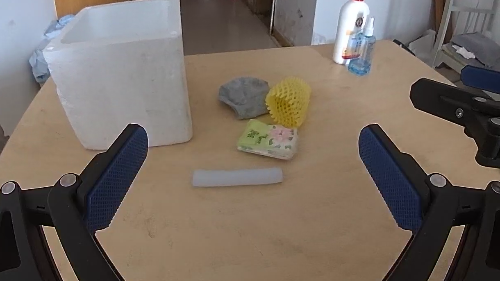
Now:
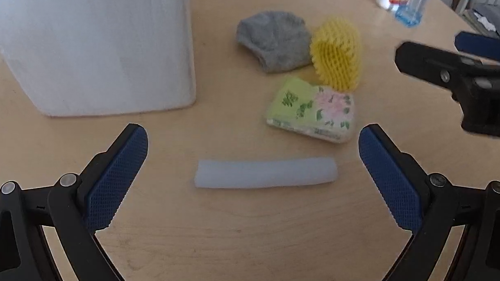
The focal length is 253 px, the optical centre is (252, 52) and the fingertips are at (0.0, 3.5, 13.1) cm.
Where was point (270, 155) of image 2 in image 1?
[239, 167]
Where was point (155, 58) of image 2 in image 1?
[167, 109]
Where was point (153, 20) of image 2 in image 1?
[165, 88]
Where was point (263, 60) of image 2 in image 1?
[236, 111]
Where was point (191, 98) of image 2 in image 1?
[189, 135]
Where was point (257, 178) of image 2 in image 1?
[230, 179]
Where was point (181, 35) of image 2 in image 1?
[181, 97]
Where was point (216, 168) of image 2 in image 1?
[205, 175]
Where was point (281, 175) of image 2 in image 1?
[245, 177]
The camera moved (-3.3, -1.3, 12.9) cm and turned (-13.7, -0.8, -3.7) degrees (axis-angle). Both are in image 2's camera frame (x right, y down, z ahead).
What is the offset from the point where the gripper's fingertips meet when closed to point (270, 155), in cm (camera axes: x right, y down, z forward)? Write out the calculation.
Match in image 1: (239, 167)
Lens distortion: too large to triangulate
Depth by eye ~ 19.0 cm
Right of the camera ~ 1.5 cm
Down from the camera ~ 8.2 cm
Offset = (right, down, depth) - fingertips = (1.5, 8.2, 19.0) - (0.0, 3.5, 13.1) = (1.5, 4.7, 5.9) cm
Between the fingers? no
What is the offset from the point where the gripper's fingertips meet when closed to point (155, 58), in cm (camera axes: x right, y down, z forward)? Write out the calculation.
Match in image 1: (167, 109)
Lens distortion: too large to triangulate
Depth by eye ~ 17.1 cm
Right of the camera ~ -6.9 cm
Down from the camera ~ 0.4 cm
Offset = (right, down, depth) - fingertips = (-6.9, 0.4, 17.1) - (0.0, 3.5, 13.1) = (-6.9, -3.1, 4.0) cm
Between the fingers? no
